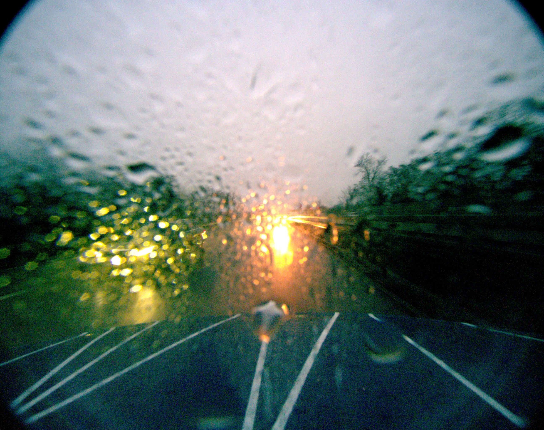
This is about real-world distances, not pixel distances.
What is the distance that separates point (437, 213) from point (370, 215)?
16.3 metres

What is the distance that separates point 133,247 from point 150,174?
18.2m

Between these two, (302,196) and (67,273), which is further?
(302,196)

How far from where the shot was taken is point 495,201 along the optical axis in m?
16.7

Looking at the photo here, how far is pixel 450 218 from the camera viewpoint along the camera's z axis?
64.2 ft

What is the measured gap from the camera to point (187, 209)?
30097 mm

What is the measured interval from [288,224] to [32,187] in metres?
25.6

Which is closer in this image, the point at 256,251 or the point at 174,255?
the point at 174,255

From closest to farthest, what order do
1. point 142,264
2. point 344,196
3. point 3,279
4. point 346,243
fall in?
1. point 142,264
2. point 3,279
3. point 346,243
4. point 344,196

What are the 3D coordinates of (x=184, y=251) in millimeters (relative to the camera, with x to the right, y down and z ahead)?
(-3287, 1258, 7099)

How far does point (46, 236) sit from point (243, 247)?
33.7 feet

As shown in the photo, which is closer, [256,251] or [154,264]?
[154,264]

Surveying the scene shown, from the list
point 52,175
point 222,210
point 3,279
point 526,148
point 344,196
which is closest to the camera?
point 3,279

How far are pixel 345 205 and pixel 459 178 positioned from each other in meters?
36.5

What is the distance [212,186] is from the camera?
42268mm

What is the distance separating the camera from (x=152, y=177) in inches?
794

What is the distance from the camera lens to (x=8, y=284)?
17.6 ft

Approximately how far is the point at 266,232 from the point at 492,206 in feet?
66.9

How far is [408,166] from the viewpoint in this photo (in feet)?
104

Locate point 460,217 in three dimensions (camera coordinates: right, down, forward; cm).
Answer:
(1812, 6, 1842)

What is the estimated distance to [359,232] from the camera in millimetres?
8654

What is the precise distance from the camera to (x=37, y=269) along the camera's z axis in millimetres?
6932

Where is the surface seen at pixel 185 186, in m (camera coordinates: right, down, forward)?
(-14.96, -5.20, 32.75)
